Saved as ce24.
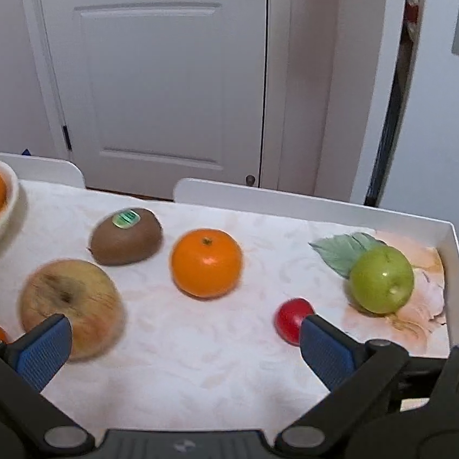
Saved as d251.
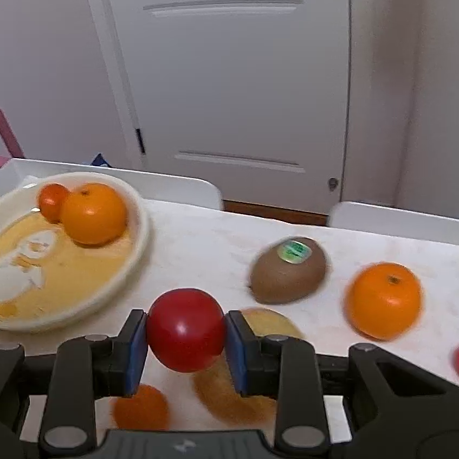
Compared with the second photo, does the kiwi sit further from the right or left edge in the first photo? Right
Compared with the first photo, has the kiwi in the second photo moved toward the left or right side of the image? Right
